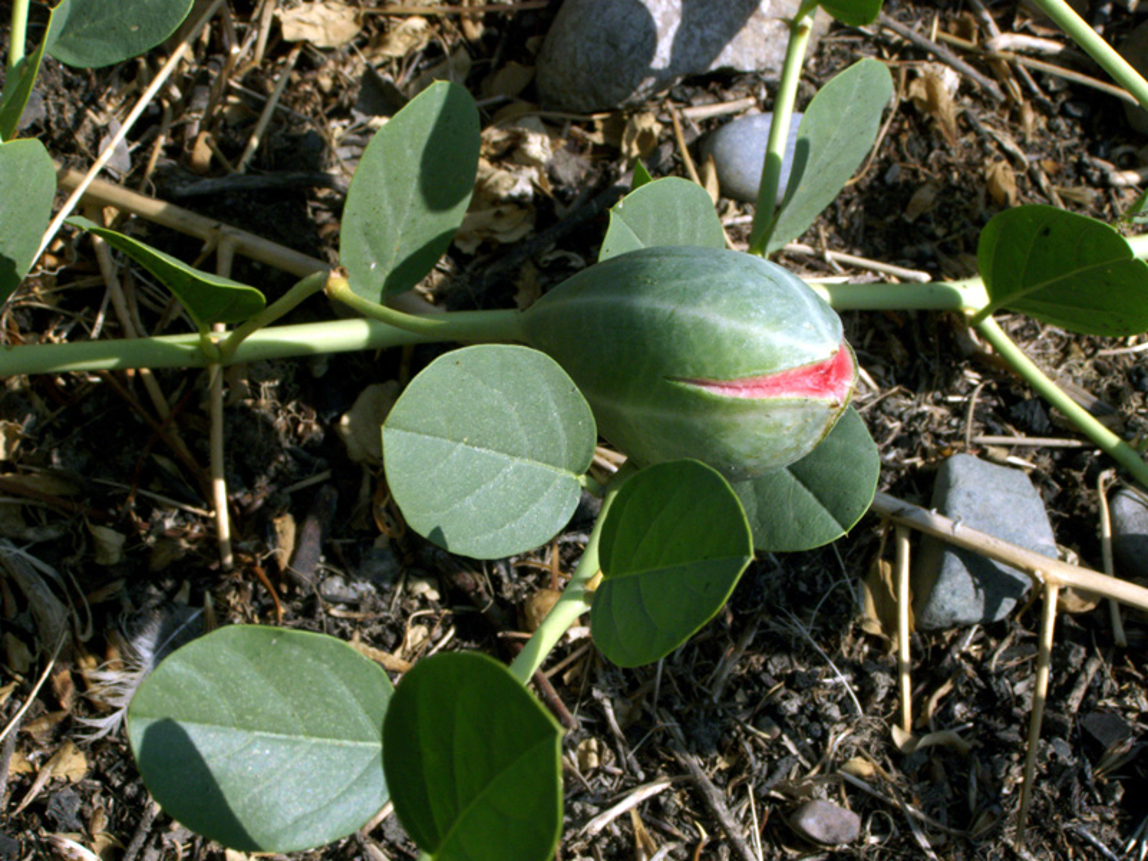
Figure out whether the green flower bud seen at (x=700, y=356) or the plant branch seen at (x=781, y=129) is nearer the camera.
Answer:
the green flower bud
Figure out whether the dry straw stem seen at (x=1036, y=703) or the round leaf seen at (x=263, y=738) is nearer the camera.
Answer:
the round leaf
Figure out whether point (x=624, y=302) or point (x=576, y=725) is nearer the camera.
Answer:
point (x=624, y=302)
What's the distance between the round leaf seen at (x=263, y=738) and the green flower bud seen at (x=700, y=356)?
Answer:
7.3 cm
